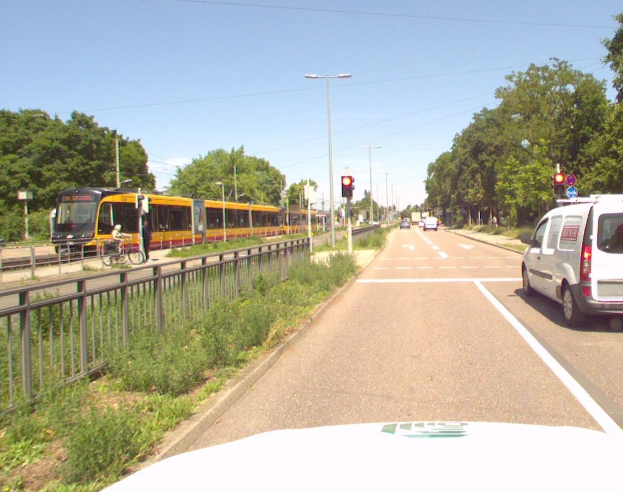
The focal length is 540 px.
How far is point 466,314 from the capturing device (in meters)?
8.28

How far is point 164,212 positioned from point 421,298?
87.3ft

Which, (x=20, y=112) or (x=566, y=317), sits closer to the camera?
(x=566, y=317)

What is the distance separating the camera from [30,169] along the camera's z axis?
66.2 meters

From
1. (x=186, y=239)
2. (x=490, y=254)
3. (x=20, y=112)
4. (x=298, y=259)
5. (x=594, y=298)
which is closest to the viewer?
(x=594, y=298)

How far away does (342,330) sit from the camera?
7.63 m

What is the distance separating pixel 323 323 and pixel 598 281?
395 cm

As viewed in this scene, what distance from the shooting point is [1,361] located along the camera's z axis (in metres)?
4.36

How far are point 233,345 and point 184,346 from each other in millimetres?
655

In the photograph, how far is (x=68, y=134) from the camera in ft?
221

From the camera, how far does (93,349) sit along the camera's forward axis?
6494 mm

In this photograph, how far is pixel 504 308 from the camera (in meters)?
8.63

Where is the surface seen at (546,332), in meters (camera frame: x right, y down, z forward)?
(3.13, 1.16, 6.70)

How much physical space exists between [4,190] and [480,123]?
182 feet

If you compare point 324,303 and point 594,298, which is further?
point 324,303

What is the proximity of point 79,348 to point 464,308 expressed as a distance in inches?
225

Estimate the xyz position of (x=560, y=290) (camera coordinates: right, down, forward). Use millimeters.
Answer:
(3650, 654, 7277)

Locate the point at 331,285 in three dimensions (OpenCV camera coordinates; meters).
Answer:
(0.51, 0.79, 10.87)

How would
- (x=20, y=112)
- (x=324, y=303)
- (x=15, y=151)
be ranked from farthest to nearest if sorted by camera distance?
(x=20, y=112)
(x=15, y=151)
(x=324, y=303)

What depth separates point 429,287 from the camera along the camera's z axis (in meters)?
11.7

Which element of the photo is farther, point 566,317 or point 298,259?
point 298,259

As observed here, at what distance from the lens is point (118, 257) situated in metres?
23.5

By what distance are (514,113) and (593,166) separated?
31.6ft
